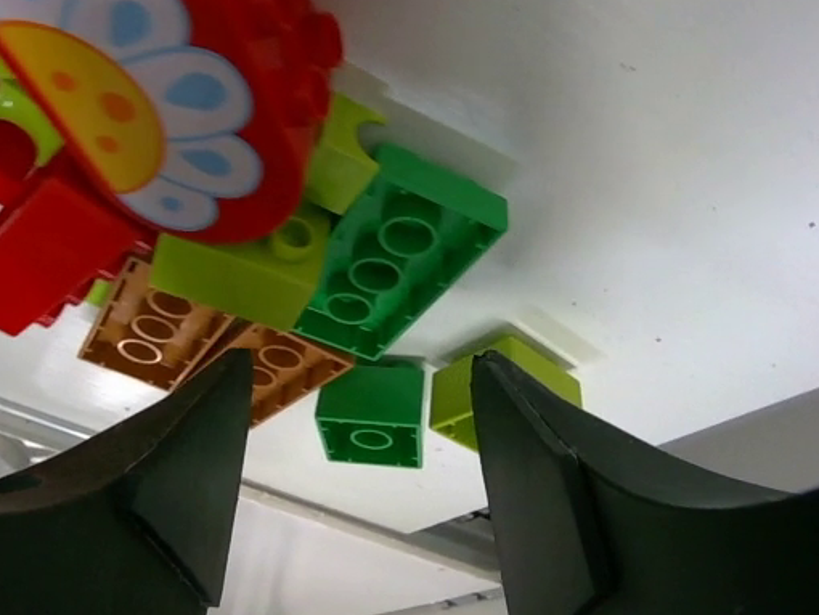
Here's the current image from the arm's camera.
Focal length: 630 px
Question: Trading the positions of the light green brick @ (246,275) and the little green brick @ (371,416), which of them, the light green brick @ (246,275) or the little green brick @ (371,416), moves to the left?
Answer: the little green brick

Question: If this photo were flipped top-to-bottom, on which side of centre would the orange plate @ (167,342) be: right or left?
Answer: left

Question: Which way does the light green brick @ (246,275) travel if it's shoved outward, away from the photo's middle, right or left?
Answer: left

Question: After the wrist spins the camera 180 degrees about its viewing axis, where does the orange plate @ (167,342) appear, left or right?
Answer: right

